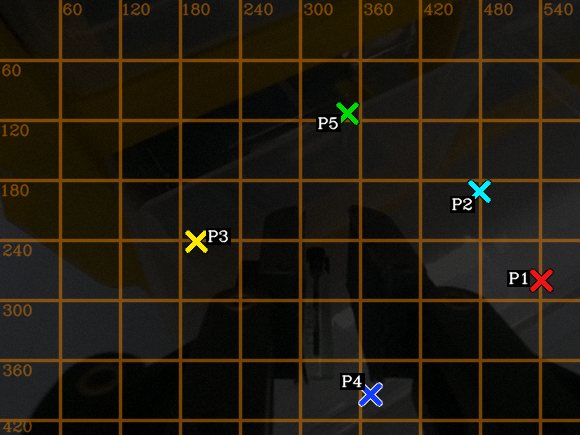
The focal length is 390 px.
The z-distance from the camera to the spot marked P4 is seventeen centimetres.
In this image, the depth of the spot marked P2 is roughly twenty-one centimetres.
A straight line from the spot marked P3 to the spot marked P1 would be sixteen centimetres long.
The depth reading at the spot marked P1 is nineteen centimetres.
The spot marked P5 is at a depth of eleven centimetres.
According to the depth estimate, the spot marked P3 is thirteen centimetres from the camera.
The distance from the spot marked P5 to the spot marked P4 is twelve centimetres.
